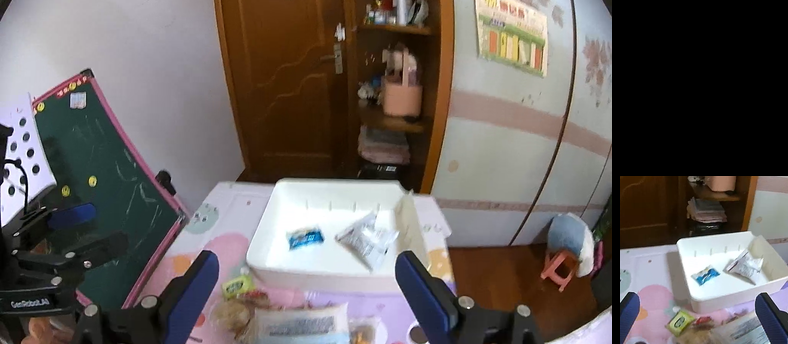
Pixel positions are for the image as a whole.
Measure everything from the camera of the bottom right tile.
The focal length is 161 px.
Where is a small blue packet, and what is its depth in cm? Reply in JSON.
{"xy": [704, 276], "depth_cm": 49.8}
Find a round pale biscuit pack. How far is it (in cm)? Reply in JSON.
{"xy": [696, 340], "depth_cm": 30.3}
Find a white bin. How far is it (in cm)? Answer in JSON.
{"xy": [748, 296], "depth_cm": 41.7}
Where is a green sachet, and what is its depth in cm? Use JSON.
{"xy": [679, 321], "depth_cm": 38.1}
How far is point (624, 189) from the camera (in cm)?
135.7
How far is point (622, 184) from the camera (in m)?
1.317
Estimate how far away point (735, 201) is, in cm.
111.7
